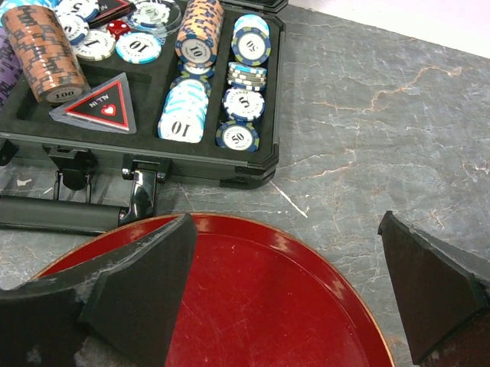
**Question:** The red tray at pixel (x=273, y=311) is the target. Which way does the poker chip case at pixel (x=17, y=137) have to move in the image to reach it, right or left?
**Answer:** Right.

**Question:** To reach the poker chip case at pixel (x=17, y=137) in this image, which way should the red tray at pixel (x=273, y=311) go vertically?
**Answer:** Up.

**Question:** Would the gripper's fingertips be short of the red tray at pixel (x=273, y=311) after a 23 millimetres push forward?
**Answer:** No.

